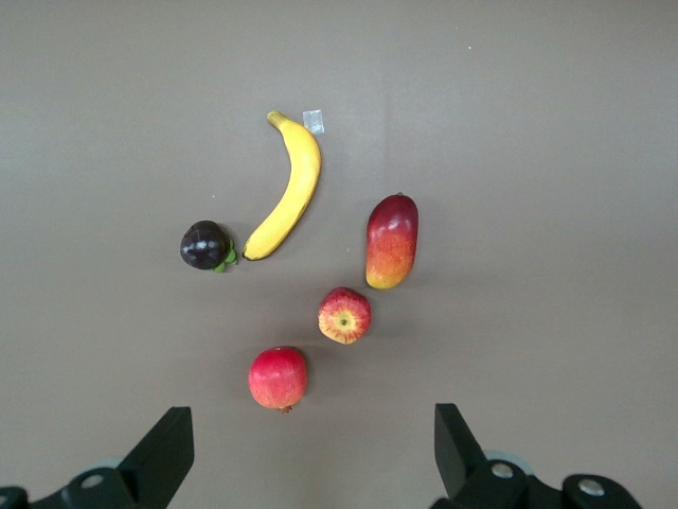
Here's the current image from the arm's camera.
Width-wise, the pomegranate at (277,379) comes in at 7.6 centimetres.
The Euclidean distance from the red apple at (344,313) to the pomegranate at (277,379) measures 12.2 centimetres.
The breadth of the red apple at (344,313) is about 6.6 centimetres.
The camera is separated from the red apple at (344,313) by 50.9 centimetres.
